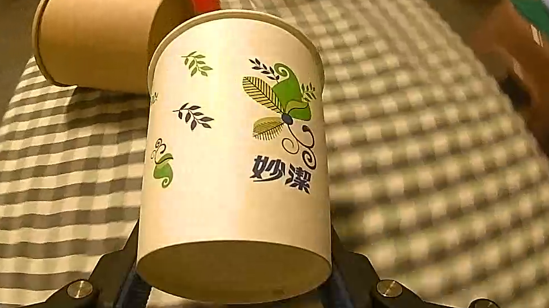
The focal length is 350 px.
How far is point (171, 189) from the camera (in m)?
0.08
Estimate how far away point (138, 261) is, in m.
0.08
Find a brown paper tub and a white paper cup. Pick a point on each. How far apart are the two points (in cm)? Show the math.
Brown paper tub: pixel (97, 30), depth ≈ 18.8 cm
White paper cup: pixel (234, 213), depth ≈ 7.6 cm
Gap across the image ≈ 11.3 cm
Depth gap = 18.8 - 7.6 = 11.2 cm
Distance = sqrt(gap across the image^2 + depth gap^2) = sqrt(11.3^2 + 11.2^2) = 15.9 cm
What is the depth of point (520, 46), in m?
0.38
